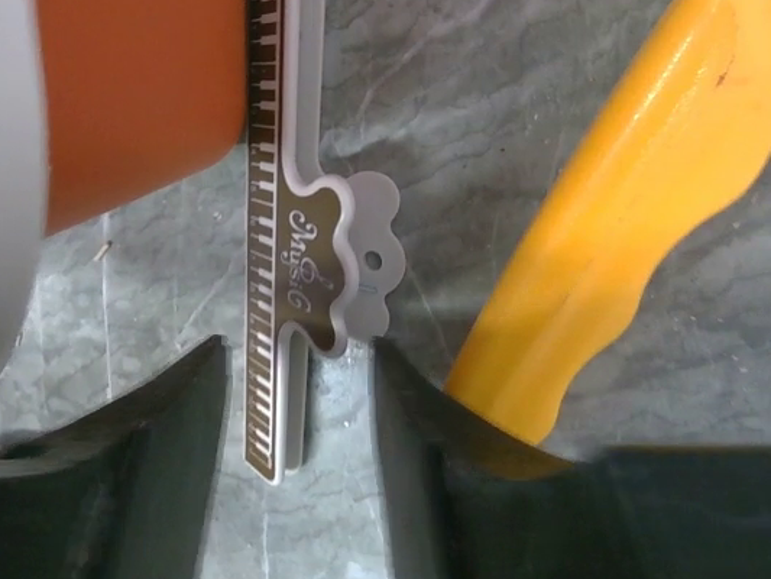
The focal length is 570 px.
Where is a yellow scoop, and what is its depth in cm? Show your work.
Position in the image: (612, 254)
Edge pixels: (578, 146), (699, 224)
Size in the image = √((699 - 578)² + (224 - 146)²) = 144 px
Actual size ≈ 2.3 cm
Depth = focal length × actual size / size in the image = 570 × 2.3 / 144 = 9.1 cm
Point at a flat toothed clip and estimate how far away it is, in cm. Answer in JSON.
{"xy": [305, 246], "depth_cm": 14.2}
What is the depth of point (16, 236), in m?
0.06
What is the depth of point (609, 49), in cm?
11.4
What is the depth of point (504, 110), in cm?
12.6
